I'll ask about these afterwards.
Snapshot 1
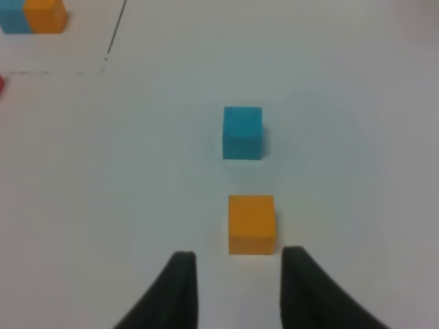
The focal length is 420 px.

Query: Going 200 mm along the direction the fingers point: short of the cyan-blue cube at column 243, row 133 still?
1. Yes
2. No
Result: 1
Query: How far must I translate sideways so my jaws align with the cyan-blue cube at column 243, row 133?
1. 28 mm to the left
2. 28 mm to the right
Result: 2
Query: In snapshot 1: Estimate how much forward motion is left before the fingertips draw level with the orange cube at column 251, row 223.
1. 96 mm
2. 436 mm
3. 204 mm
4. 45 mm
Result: 3
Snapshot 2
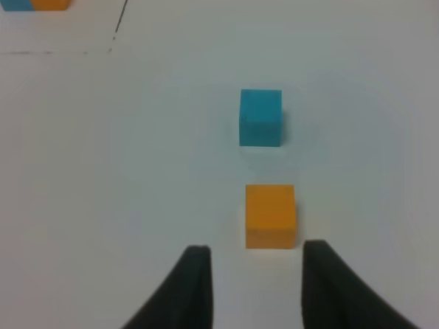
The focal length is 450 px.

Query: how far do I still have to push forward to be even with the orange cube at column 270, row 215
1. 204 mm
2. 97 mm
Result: 1
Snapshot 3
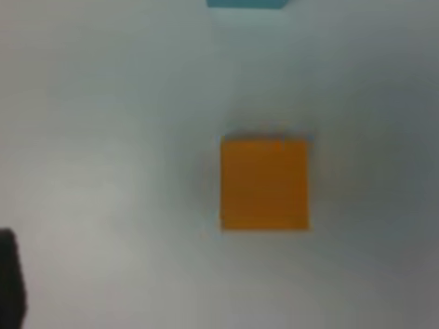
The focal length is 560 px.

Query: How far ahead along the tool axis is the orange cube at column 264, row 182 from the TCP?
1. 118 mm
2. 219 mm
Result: 1
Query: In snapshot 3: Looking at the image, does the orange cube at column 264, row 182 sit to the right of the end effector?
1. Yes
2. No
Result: 1
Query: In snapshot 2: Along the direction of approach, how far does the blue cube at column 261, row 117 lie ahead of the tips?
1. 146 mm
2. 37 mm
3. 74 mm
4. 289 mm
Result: 4
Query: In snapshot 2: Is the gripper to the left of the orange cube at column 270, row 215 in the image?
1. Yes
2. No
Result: 1
